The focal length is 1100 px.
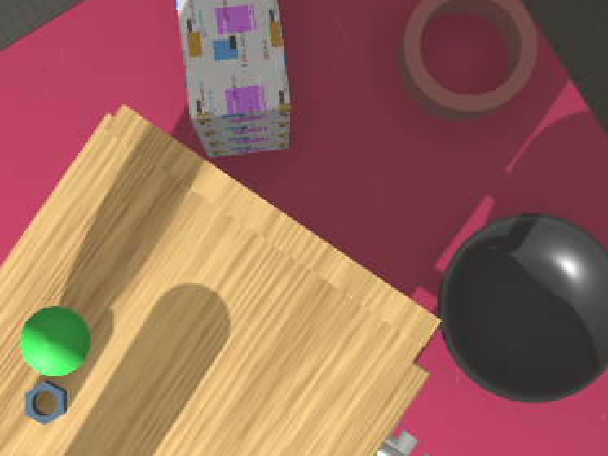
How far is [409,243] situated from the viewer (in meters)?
0.868

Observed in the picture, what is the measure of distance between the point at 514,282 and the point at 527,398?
0.095 metres

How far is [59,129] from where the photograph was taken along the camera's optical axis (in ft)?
2.843

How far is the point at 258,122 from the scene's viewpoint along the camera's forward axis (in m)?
0.724

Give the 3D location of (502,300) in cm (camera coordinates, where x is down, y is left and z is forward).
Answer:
(5.7, -15.5, 86.3)

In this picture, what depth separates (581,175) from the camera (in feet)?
2.869

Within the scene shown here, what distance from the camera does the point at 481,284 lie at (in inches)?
33.97

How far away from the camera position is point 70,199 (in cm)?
47.7

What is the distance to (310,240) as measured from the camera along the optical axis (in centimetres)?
47.8

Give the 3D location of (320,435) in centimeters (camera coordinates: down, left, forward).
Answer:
(9.0, -0.7, 47.4)

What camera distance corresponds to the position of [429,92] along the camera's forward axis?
2.713 feet

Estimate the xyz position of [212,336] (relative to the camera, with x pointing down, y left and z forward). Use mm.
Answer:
(47, 40, 475)

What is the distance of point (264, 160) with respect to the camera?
0.869 metres
